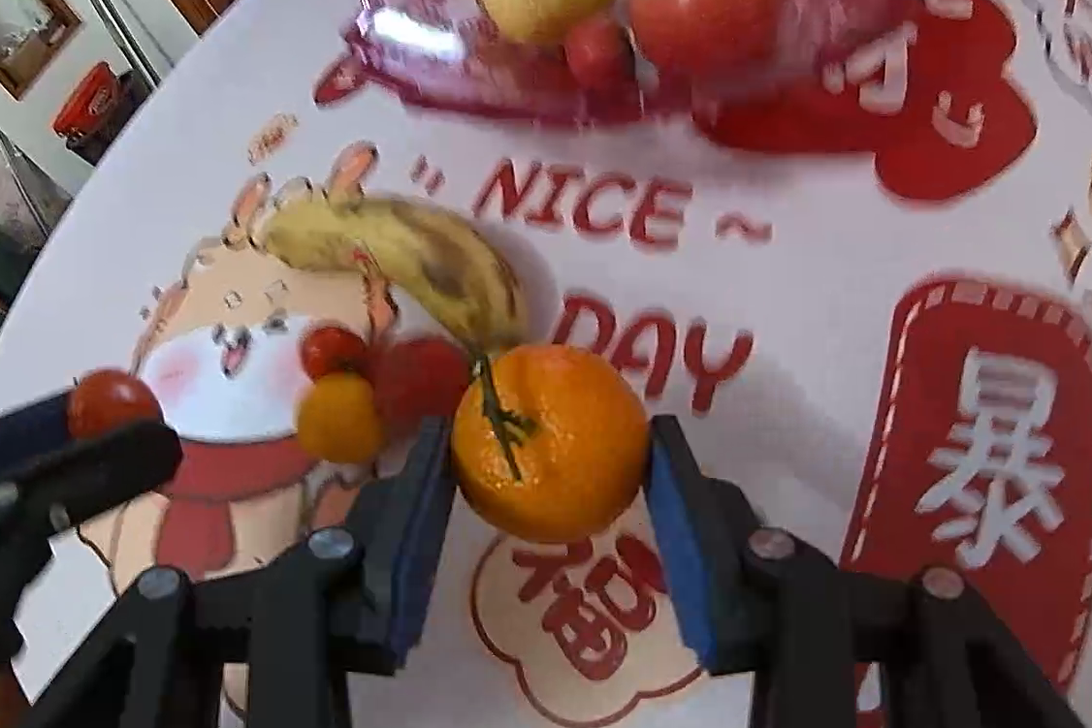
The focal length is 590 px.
[request] Is the orange at [581, 433]'s width under 2 centimetres?
[reply] no
[request] I'd like the distance from the camera to the orange at [581, 433].
[reply] approximately 10.4 centimetres
